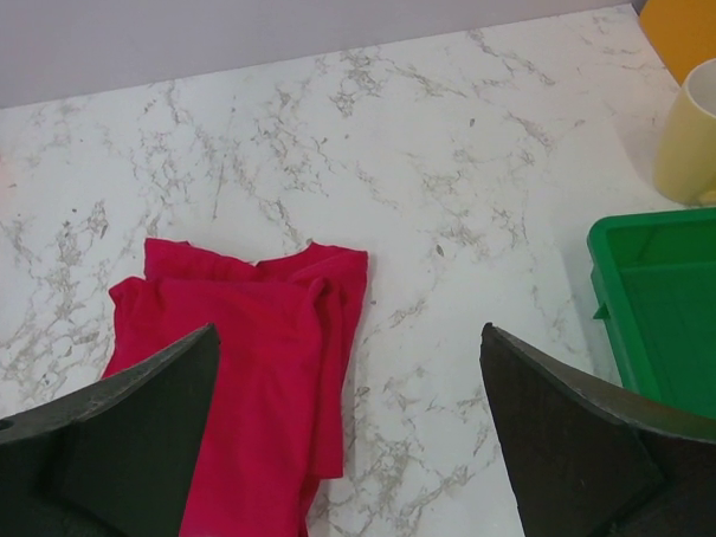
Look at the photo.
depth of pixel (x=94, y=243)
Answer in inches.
20.4
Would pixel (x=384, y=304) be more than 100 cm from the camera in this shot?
No.
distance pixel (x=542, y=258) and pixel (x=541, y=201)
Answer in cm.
6.6
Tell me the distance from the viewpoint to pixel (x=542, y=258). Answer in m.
0.417
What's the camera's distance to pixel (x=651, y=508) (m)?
0.065
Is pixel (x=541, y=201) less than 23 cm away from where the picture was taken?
No.
